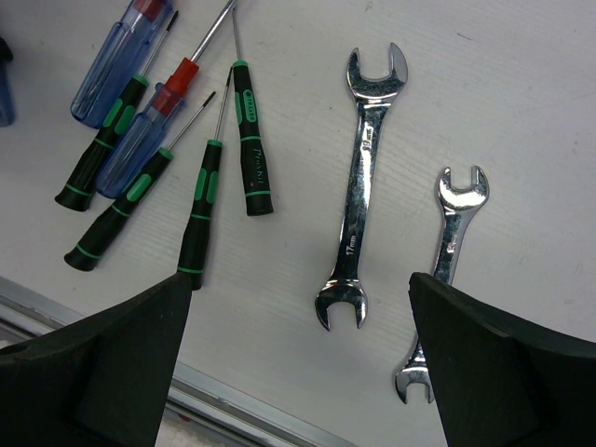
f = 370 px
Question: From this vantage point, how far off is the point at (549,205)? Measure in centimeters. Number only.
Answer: 22.7

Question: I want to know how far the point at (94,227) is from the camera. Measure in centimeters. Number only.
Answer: 23.7

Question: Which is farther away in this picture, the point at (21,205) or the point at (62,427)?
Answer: point at (21,205)

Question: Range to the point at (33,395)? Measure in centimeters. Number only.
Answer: 6.4

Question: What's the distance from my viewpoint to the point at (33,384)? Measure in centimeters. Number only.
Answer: 6.4

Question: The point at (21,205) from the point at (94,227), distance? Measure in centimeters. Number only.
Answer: 6.3

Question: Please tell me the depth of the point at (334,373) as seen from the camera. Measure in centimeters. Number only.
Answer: 24.3

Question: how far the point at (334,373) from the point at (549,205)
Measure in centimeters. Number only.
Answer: 17.4

